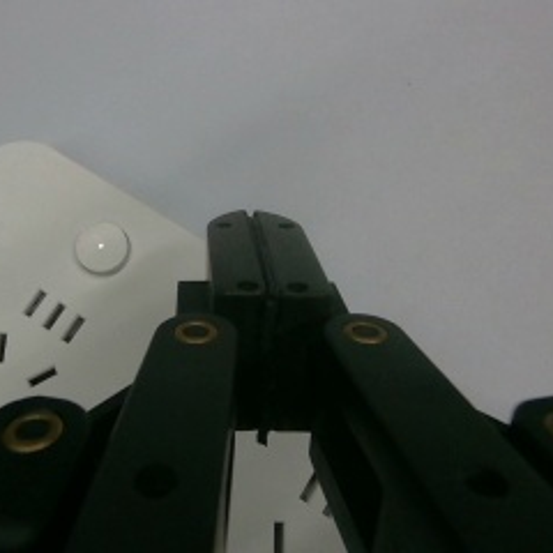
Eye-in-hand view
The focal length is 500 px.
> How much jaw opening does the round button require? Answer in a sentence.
From the image, the width of the round button is estimated at 14 mm.
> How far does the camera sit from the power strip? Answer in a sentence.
The power strip has a depth from the camera of 135 mm.
